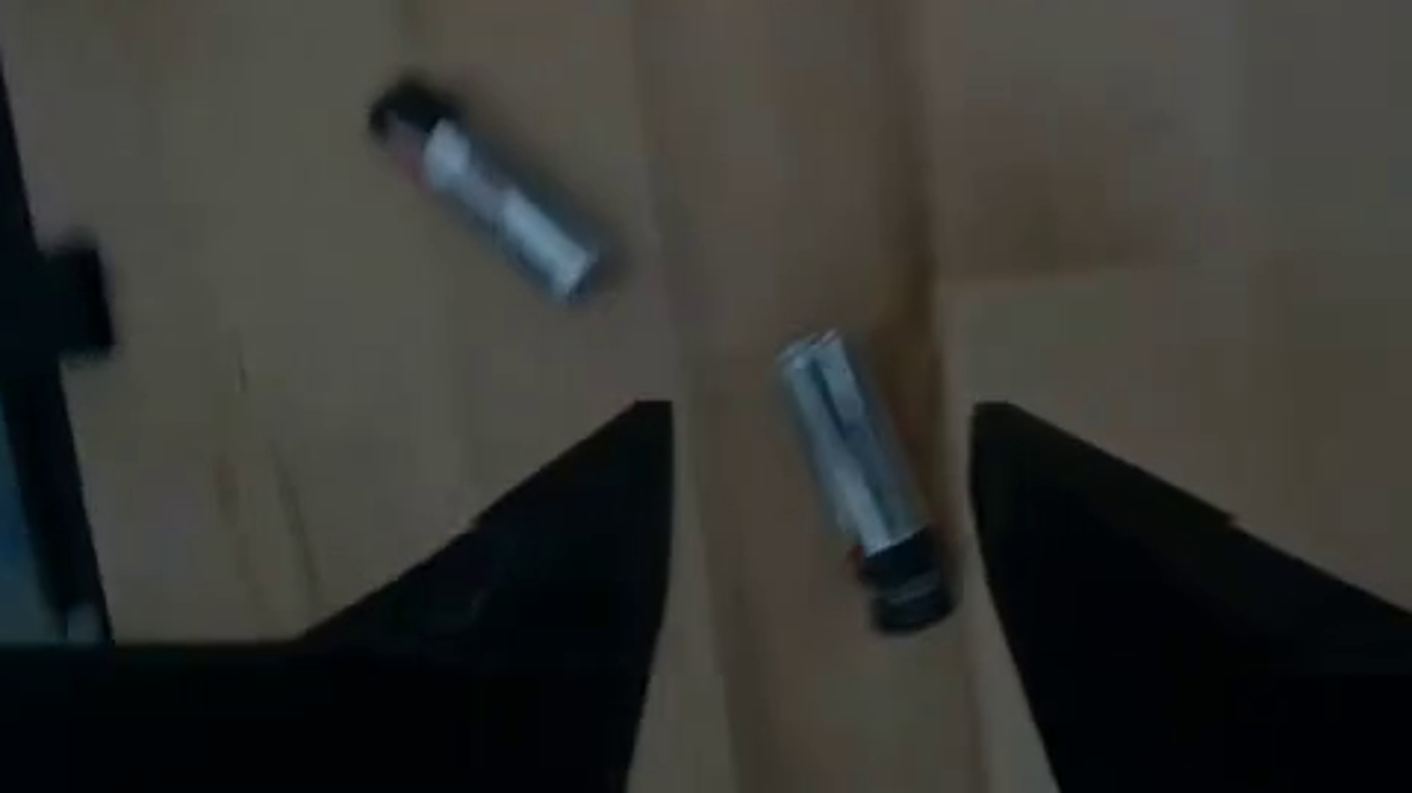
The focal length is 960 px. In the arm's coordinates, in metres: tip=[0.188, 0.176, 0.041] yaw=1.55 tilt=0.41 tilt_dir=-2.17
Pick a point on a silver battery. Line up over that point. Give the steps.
Silver battery: pixel (853, 479)
Where the gripper would land: (901, 348)
Offset right in the picture ≈ -0.005 m
Offset up in the picture ≈ -0.018 m
Picture right, in the arm's axes = (cos(yaw), sin(yaw)) = (cos(1.55), sin(1.55)) = (0.021, 1.000)
Picture up, in the arm's axes = (-sin(yaw), cos(yaw)) = (-1.000, 0.021)
Move = offset right × picture right + offset up × picture up = -0.005 × (0.021, 1.000) + (-0.018) × (-1.000, 0.021) = (0.018, -0.005) m
Goal = tip + move = (0.188, 0.176) + (0.018, -0.005) = (0.206, 0.171) m
Length of the move = √(0.018² + (-0.005)²) = 0.019 m
Lined up already (within 0.02 m)? 0.019 < 0.02, so yes
